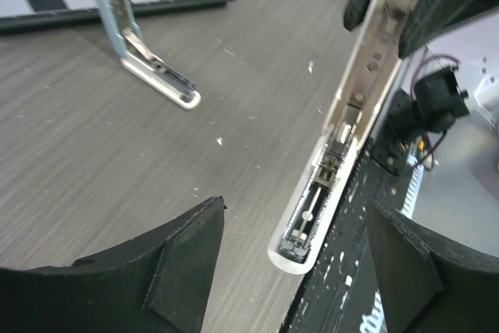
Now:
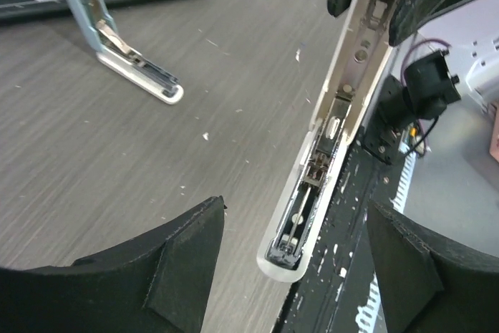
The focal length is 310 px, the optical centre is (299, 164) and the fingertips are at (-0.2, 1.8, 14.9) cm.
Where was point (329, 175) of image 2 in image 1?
[339, 177]
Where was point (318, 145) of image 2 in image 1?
[329, 149]
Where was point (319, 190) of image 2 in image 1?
[329, 189]
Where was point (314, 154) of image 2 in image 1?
[325, 156]
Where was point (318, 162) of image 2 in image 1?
[328, 164]
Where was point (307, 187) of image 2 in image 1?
[317, 187]
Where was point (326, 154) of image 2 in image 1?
[337, 157]
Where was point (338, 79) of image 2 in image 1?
[351, 88]
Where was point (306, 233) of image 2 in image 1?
[314, 229]
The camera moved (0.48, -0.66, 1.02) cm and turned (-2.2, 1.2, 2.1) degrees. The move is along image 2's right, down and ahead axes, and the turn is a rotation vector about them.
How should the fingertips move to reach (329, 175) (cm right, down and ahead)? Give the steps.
In image 1: (339, 177)
Lens distortion: small
With the camera's turn undone = (339, 177) rotated by (2.2, -1.2, -2.1) degrees = (333, 164)
Shift in y = 164 - 175 = -11 px
Pixels from centre = 164 - 164 = 0 px
Depth = (focal length * move down - pixels from centre * move ahead) / shift = (310 * (-0.66) - 0 * 1.02) / (-11) = (-204.6 - 0) / (-11) = -204.6 / (-11) = 18.6 cm
Right of the camera = (x - centre x) * depth / focal length = (329 - 299) * 18.6 / 310 = 1.8 cm
Down from the camera = (y - centre y) * depth / focal length = (175 - 164) * 18.6 / 310 = 0.7 cm
Offset = (right, down, depth) - fingertips = (1.8, 0.7, 18.6) - (-0.2, 1.8, 14.9) = (2.0, -1.1, 3.7) cm
Between the fingers? no
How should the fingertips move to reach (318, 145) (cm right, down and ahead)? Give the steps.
In image 1: (329, 149)
Lens distortion: small
With the camera's turn undone = (329, 149) rotated by (2.2, -1.2, -2.1) degrees = (322, 136)
Shift in y = 136 - 145 = -9 px, too small to triangulate
Depth: about 17.9 cm
Right of the camera = (x - centre x) * depth / focal length = (318 - 299) * 17.9 / 310 = 1.1 cm
Down from the camera = (y - centre y) * depth / focal length = (145 - 164) * 17.9 / 310 = -1.1 cm
Offset = (right, down, depth) - fingertips = (1.1, -1.1, 17.9) - (-0.2, 1.8, 14.9) = (1.3, -2.9, 3.0) cm
Between the fingers? no
